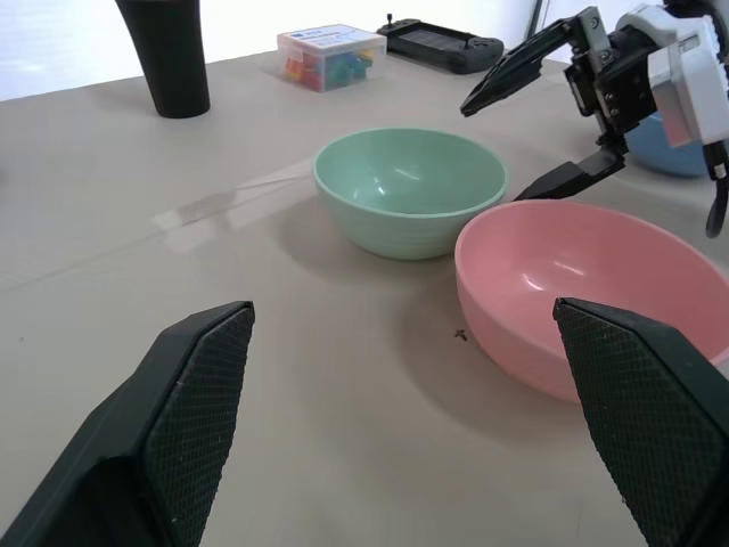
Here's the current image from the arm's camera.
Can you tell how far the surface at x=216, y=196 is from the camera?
Roughly 40.2 cm.
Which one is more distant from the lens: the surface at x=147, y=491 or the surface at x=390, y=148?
The surface at x=390, y=148, I'd say.
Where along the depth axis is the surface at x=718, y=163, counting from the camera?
Approximately 24.0 cm.
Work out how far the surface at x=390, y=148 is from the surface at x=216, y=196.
The distance is about 16.0 cm.
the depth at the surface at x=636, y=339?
The surface at x=636, y=339 sits about 7.2 cm away.
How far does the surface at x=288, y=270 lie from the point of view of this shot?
The camera is 31.6 cm from the surface at x=288, y=270.
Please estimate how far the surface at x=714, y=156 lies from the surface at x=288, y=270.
It's about 26.2 cm.
